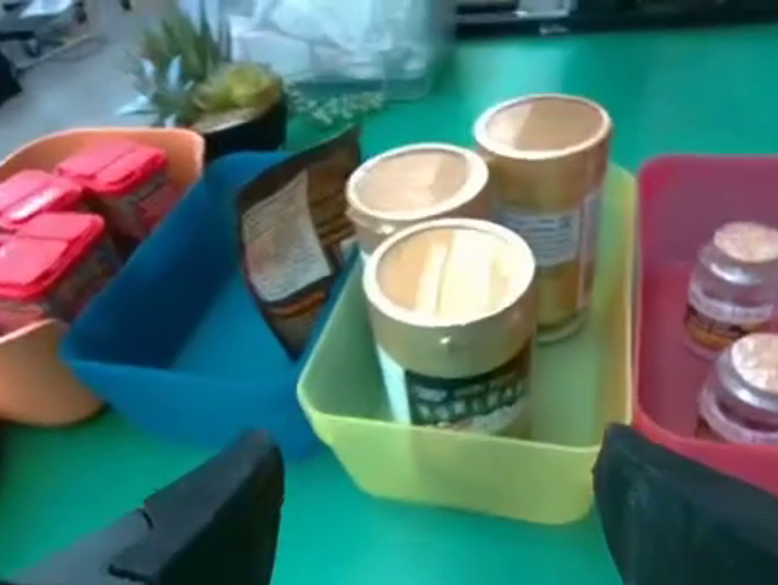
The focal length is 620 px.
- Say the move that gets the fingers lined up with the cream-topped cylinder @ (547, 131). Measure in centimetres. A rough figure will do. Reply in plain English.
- 6 centimetres to the right and 5 centimetres up, then it's aligned.
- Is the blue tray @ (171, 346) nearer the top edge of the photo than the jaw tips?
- Yes.
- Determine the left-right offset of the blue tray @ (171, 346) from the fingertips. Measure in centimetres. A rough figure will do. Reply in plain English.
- 13 centimetres to the left to line up with the blue tray @ (171, 346).
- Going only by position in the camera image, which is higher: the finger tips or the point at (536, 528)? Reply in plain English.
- In the camera image, the finger tips appear higher than the point at (536, 528).
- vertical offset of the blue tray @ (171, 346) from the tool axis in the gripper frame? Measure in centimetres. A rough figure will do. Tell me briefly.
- You'd move 7 centimetres down.
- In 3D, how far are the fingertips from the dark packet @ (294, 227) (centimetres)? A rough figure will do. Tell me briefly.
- About 21 centimetres from the dark packet @ (294, 227).
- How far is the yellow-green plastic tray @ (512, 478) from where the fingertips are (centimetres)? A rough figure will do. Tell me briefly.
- Approximately 14 centimetres.
